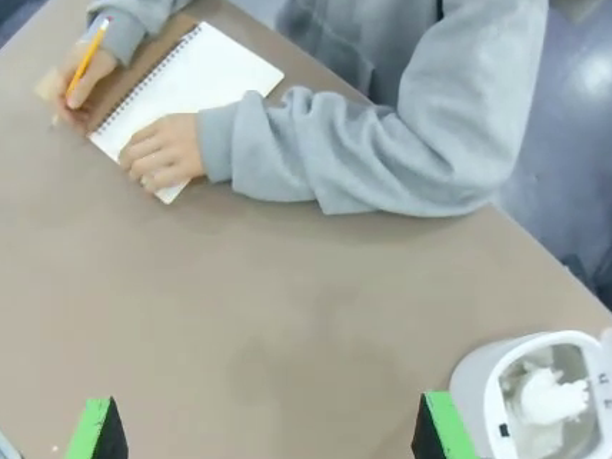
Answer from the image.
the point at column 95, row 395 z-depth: 53.1 centimeters
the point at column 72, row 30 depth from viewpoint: 65.5 centimeters
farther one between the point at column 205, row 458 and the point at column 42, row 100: the point at column 42, row 100
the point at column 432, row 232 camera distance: 56.2 centimeters
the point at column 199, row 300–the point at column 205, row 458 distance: 17.1 centimeters
